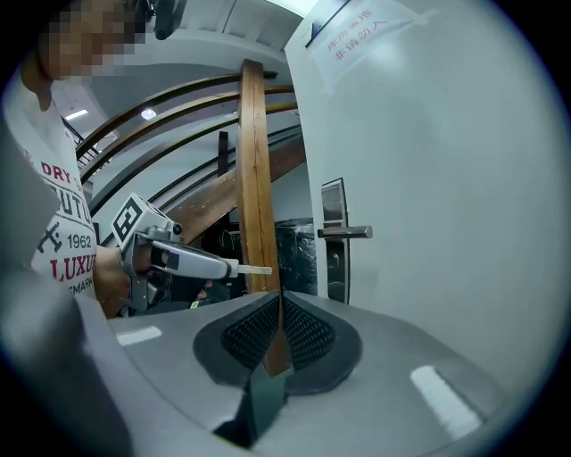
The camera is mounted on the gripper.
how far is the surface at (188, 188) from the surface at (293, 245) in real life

171.0cm.

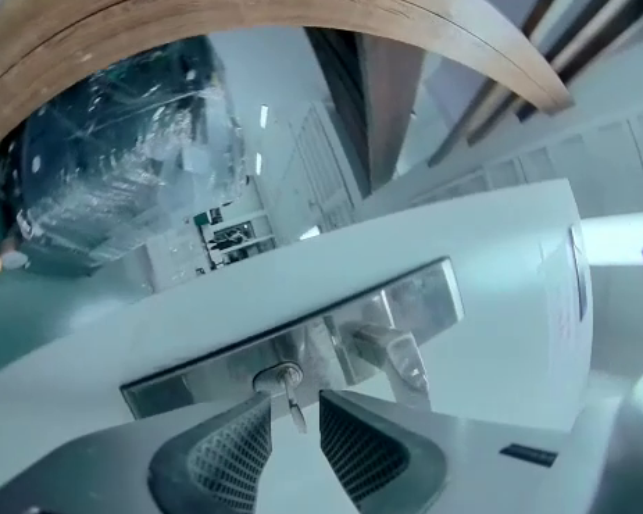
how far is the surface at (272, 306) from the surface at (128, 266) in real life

193.0cm.

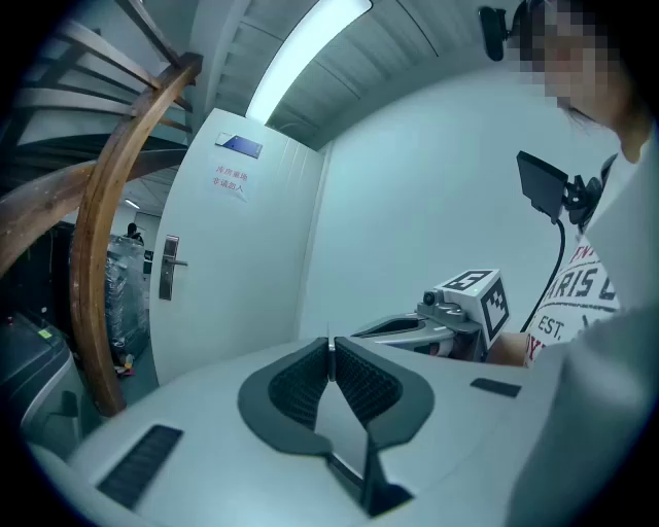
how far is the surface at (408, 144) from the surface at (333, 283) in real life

86.0cm.

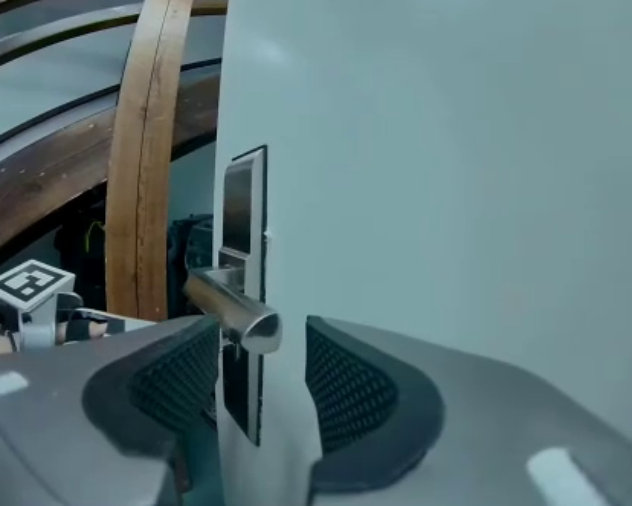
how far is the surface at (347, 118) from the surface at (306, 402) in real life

21.4cm.

